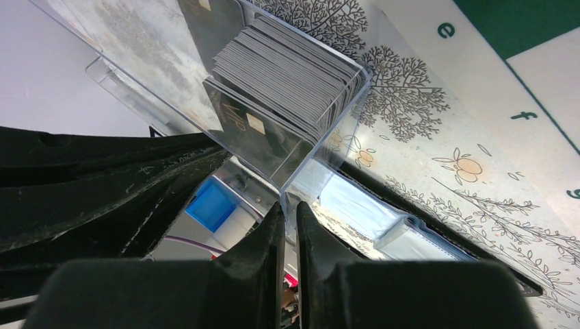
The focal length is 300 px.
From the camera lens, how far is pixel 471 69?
0.296ft

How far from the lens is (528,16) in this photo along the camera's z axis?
7.0 cm

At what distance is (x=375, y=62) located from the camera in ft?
0.38

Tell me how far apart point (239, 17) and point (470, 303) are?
155 millimetres

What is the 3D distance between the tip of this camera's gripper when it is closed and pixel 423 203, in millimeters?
84

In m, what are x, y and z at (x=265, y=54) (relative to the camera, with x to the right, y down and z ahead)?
(-0.011, -0.047, 0.122)

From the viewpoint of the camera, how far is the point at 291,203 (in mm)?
139

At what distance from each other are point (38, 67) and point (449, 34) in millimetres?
710

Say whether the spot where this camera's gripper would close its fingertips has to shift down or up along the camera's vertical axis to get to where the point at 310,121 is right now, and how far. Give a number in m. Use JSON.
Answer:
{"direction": "up", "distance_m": 0.035}

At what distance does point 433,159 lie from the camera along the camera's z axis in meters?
0.14

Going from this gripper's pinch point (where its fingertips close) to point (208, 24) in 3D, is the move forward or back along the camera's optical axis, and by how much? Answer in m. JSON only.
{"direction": "forward", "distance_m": 0.024}

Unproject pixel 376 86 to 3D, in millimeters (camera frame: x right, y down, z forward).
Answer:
(35, -35, 125)

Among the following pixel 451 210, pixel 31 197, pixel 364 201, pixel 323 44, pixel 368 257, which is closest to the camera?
pixel 31 197

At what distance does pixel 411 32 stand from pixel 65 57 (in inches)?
27.60

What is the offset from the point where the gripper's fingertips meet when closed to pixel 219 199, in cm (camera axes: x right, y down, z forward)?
(-22.6, 8.0, 77.0)

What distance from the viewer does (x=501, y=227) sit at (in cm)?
14.5

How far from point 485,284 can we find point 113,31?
0.41 m

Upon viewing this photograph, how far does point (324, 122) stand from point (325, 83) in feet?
0.05

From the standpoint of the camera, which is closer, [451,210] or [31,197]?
[31,197]

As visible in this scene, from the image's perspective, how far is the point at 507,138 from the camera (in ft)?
0.33

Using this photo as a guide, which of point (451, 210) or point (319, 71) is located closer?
point (319, 71)

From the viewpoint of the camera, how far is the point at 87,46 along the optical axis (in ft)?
1.95

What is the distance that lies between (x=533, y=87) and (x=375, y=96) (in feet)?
0.19

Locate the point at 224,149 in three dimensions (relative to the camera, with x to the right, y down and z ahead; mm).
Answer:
(-36, -10, 155)

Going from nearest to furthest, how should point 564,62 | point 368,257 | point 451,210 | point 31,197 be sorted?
point 564,62
point 31,197
point 451,210
point 368,257

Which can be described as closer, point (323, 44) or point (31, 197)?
point (31, 197)

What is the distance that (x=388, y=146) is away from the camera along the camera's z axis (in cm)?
15.4
